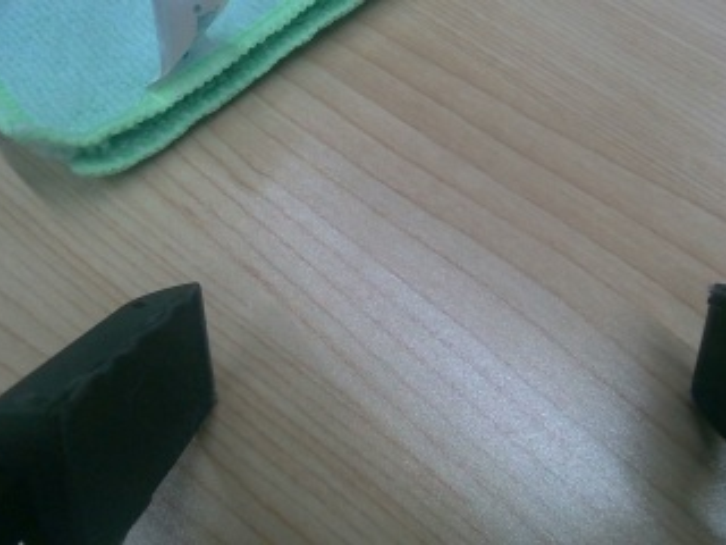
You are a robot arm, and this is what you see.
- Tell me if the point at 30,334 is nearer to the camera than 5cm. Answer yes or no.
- no
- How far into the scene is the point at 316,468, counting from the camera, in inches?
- 3.6in
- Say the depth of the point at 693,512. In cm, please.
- 8.1cm
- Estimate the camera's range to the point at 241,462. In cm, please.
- 9.3cm
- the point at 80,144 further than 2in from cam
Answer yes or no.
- yes
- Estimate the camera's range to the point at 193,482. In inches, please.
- 3.6in
